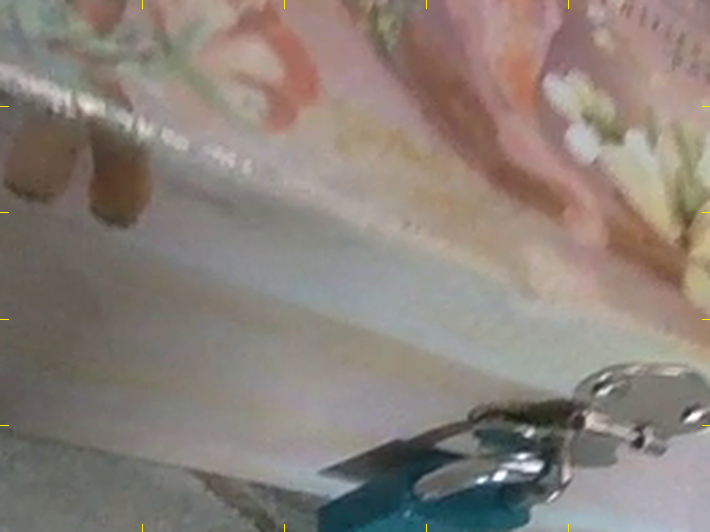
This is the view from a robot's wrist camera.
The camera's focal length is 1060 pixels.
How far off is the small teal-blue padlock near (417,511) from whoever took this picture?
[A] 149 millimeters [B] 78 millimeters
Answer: A
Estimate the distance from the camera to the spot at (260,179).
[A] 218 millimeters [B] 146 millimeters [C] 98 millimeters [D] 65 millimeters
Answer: C
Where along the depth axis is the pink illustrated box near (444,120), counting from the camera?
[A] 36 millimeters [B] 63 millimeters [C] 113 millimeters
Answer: C
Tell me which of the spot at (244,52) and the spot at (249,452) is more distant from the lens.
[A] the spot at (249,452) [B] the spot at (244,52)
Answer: A
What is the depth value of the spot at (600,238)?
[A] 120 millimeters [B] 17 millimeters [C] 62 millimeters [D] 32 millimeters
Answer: A
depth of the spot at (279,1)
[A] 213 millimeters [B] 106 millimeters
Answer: B
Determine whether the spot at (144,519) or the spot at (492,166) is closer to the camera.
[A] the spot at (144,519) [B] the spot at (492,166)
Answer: B
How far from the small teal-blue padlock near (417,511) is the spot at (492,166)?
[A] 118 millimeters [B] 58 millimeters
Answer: B
